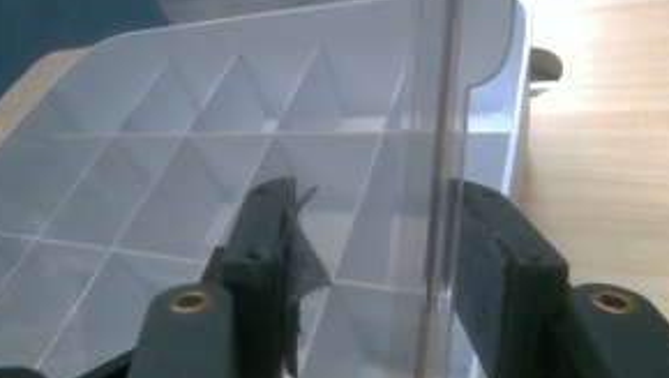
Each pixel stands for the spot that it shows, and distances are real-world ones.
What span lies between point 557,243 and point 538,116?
0.276 ft

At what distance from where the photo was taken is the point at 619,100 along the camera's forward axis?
0.278 meters

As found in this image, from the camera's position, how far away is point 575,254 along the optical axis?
0.234 metres

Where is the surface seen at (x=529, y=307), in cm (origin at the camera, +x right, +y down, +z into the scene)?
(3.1, 1.9, 8.1)

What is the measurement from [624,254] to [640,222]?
0.019m

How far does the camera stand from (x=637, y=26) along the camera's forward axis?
1.005 feet

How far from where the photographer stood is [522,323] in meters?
0.082

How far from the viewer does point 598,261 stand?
22.9 cm

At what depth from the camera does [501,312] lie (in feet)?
0.272

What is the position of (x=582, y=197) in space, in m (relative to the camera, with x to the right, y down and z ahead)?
(0.123, 0.004, 0.251)

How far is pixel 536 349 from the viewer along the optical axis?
3.25 inches

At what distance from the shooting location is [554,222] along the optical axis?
24.8 centimetres

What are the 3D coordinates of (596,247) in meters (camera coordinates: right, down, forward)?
(0.121, 0.027, 0.233)

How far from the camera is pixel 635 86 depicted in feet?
0.919
